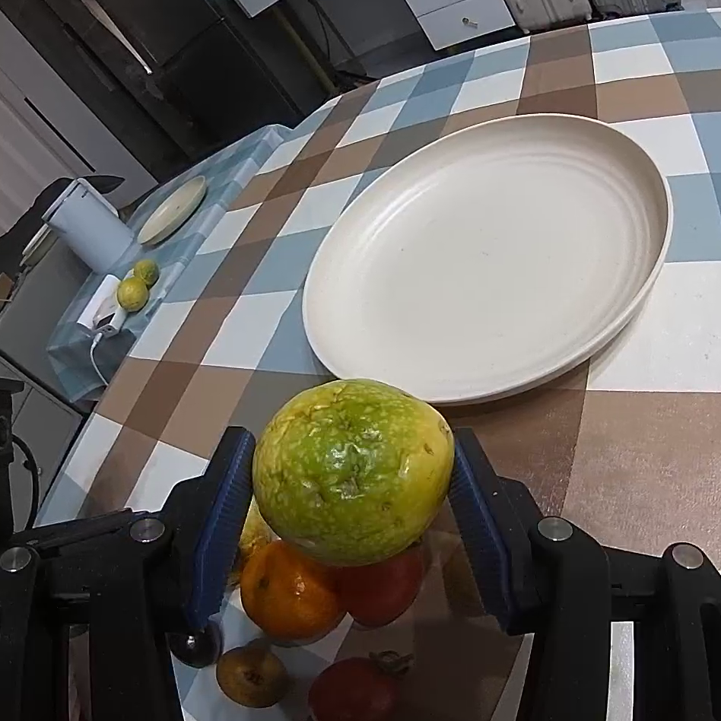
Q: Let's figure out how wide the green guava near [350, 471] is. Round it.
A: 4 cm.
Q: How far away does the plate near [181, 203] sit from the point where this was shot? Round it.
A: 93 cm.
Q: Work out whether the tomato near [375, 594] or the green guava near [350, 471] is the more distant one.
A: The tomato.
